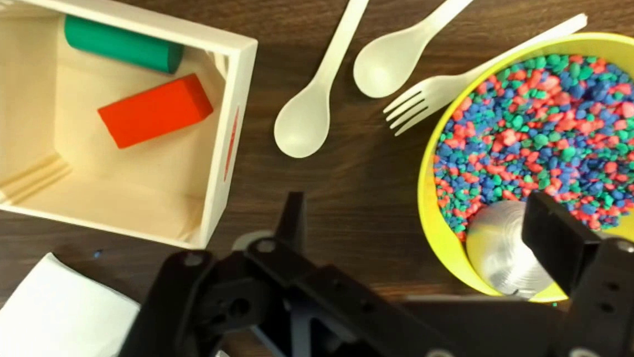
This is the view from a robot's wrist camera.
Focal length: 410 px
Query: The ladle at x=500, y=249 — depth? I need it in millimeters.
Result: ~270 mm
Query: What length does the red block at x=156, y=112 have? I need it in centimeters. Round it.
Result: ~7 cm
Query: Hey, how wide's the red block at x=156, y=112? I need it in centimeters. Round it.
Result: ~3 cm
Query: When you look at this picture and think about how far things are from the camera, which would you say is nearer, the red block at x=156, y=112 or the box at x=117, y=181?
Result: the red block
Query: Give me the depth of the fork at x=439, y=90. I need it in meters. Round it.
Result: ~0.29 m
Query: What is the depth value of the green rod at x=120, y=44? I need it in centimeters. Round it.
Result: ~25 cm
